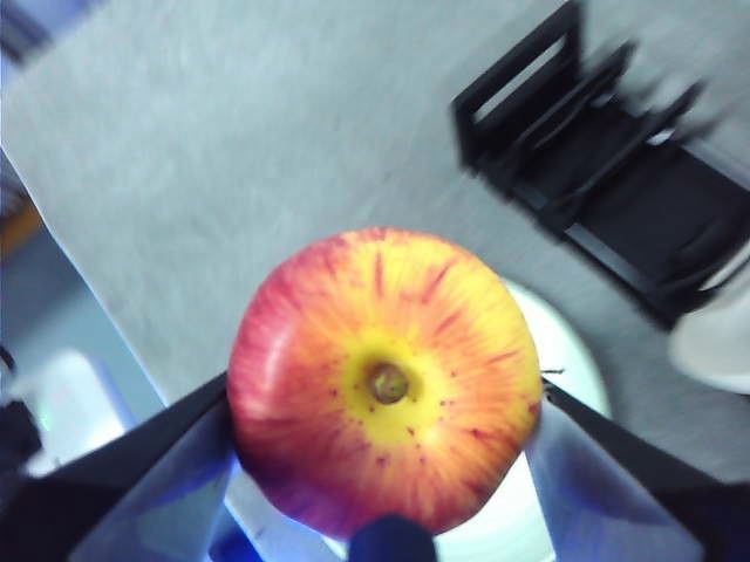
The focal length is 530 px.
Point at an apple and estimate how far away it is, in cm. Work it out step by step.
Position in the image: (383, 383)
Opposite edges: (227, 389), (540, 373)
Size in pixels = sqrt((540 - 227)**2 + (389 - 373)**2) = 313 px
True size ~ 6.3 cm
Depth = focal length * true size / size in pixels = 530 * 6.3 / 313 = 10.7 cm
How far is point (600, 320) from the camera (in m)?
0.359
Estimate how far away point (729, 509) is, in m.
0.064
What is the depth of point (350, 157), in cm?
44.6
